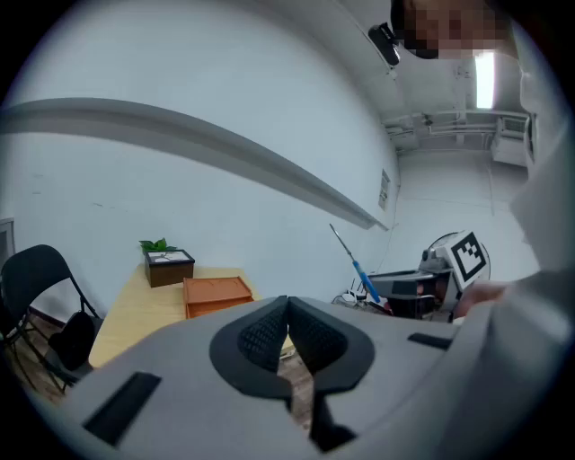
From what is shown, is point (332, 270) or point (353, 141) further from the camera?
point (332, 270)

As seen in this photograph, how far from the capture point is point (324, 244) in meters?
1.35

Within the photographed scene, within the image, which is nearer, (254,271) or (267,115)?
(267,115)

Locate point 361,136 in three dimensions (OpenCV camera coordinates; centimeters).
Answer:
(86.2, -112.0, 130.2)

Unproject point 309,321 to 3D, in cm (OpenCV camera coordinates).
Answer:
(1.3, 5.9, 7.7)

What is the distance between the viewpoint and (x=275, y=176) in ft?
3.00

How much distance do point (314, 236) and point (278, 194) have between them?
524 mm

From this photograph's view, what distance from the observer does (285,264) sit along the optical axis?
1103mm

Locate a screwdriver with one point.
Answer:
(358,264)

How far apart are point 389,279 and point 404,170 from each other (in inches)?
137.37

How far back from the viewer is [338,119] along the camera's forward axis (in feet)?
3.37

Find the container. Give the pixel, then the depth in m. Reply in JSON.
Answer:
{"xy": [216, 293], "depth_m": 0.450}

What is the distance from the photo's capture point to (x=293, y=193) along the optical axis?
1.02 metres

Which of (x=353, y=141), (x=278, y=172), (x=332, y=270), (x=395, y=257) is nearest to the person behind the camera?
(x=278, y=172)

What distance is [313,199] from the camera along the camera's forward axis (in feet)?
3.79

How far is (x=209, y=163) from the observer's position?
66.6cm

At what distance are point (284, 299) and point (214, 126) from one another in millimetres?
798

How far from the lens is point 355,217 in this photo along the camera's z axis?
1622 millimetres

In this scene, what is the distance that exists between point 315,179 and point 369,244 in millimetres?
1671
